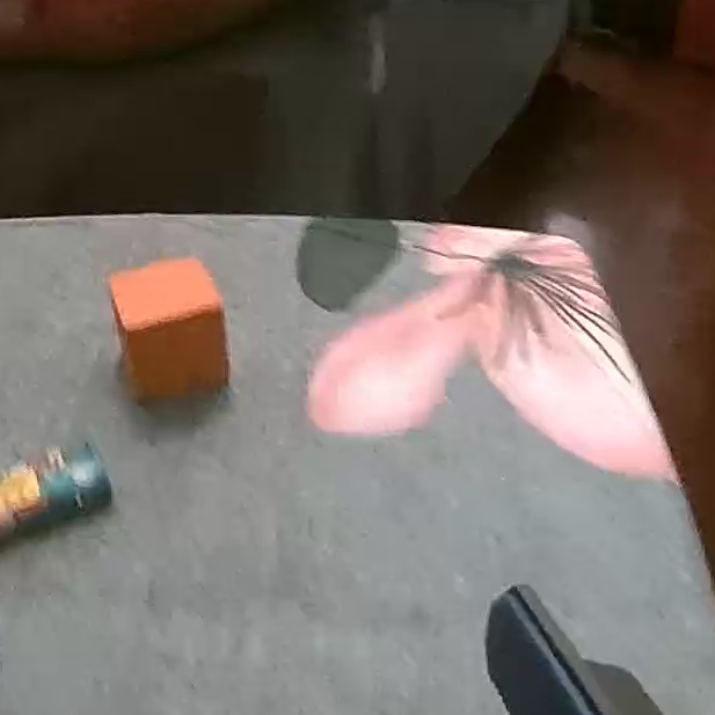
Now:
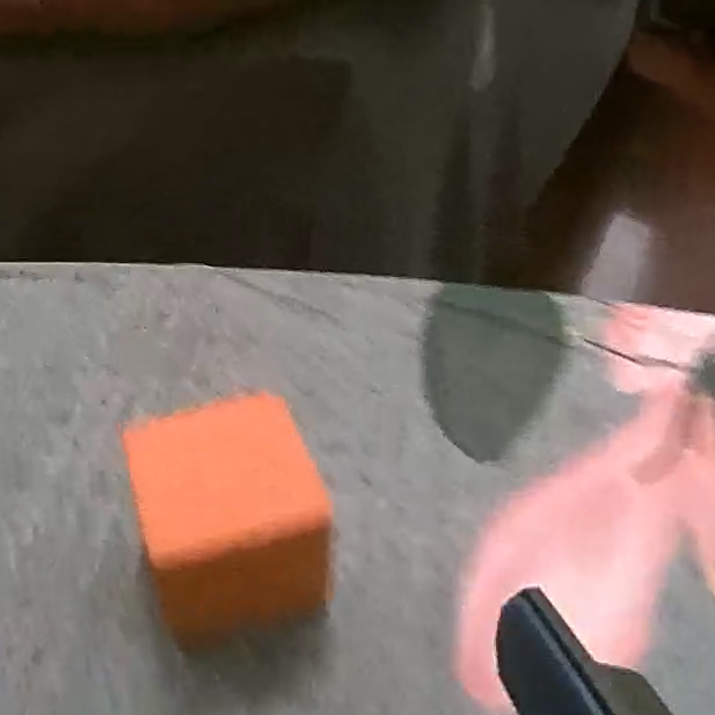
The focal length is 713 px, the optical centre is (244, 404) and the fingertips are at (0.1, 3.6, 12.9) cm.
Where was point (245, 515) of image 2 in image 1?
[177, 306]
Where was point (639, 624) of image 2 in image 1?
[430, 391]
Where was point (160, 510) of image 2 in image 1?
[128, 305]
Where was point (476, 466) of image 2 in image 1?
[327, 312]
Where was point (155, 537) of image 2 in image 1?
[125, 316]
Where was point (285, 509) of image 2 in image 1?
[200, 302]
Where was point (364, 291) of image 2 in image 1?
[260, 223]
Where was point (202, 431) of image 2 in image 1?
[151, 274]
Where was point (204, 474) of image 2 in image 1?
[153, 290]
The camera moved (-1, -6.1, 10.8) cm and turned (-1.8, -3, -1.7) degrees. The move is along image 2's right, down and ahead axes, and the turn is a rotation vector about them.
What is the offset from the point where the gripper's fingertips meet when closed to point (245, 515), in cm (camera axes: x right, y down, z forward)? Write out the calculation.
Same point in image 1: (177, 306)
Lens distortion: small
Corrected for the turn = (177, 306) rotated by (1.8, 3, 1.7) degrees = (218, 282)
Disparity in y = 282 − 515 = -233 px
Pixels from centre = 282 − 404 = -122 px
Depth = (focal length × move down − pixels from centre × move ahead) / disparity = (713 × (-6.1) − (-122) × 10.8) / (-233) = (-4349.3 − (-1317.6)) / (-233) = -3031.7 / (-233) = 13.0 cm
Right of the camera = (x − centre x) × depth / focal length = (245 − 244) × 13.0 / 713 = 0.0 cm
Down from the camera = (y − centre y) × depth / focal length = (515 − 404) × 13.0 / 713 = 2.0 cm
Offset = (right, down, depth) − fingertips = (0.0, 2.0, 13.0) − (0.1, 3.6, 12.9) = (-0.1, -1.6, 0.1) cm
Between the fingers? maybe
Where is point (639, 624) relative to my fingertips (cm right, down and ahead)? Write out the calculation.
Same point in image 1: (430, 391)
Lens distortion: too large to triangulate
Depth by eye ≈ 14.0 cm
Right of the camera ≈ 9.1 cm
Down from the camera ≈ 5.1 cm
Offset = (right, down, depth) − fingertips = (9.1, 5.1, 14.0) − (0.1, 3.6, 12.9) = (9.0, 1.5, 1.1) cm
Between the fingers? no
